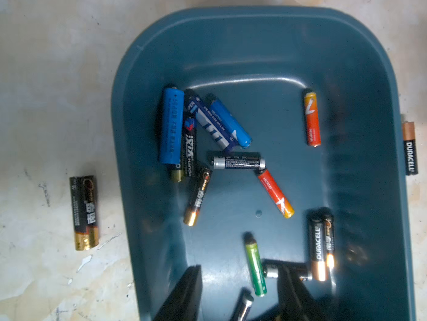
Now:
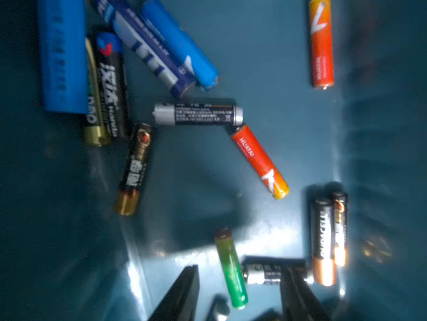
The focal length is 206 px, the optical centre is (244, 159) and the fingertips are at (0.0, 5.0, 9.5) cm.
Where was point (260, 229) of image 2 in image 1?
[275, 238]
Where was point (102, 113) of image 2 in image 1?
[183, 162]
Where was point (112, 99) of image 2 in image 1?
[190, 154]
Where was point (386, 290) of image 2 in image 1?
[364, 287]
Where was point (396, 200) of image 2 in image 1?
[366, 220]
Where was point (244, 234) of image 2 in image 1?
[264, 242]
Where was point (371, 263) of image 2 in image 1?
[352, 266]
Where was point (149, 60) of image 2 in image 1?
[213, 133]
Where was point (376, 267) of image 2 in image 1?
[356, 269]
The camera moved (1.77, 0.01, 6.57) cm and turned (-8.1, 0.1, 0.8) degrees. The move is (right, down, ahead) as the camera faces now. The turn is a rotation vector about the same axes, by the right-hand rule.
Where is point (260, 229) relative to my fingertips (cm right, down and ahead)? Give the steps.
In image 1: (275, 238)
Lens distortion: small, but non-square pixels can throw off triangulation
Depth ≈ 12.4 cm
Right of the camera ≈ 1.0 cm
Down from the camera ≈ 4.0 cm
Offset = (right, down, depth) − fingertips = (1.0, 4.0, 12.4) − (0.0, 5.0, 9.5) = (1.0, -1.0, 2.9) cm
Would the fingertips close on that exact spot? no
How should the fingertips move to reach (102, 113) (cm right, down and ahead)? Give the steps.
In image 1: (183, 162)
Lens distortion: small
Without the rotation = (183, 162) rotated by (8.1, -0.1, -0.8) degrees = (182, 134)
Shift in x = 182 − 102 = 80 px
Pixels from centre = 182 − 244 = -62 px
Depth = (focal length × move right − pixels from centre × move ahead) ÷ shift = (206 × 1.77 − (-62) × 6.57) ÷ 80 = (364.62 − (-407.34)) ÷ 80 = 771.96 ÷ 80 = 9.6 cm
Right of the camera ≈ -6.7 cm
Down from the camera ≈ -2.0 cm
Offset = (right, down, depth) − fingertips = (-6.7, -2.0, 9.6) − (0.0, 5.0, 9.5) = (-6.7, -7.0, 0.1) cm
Would the fingertips close on that exact spot? no
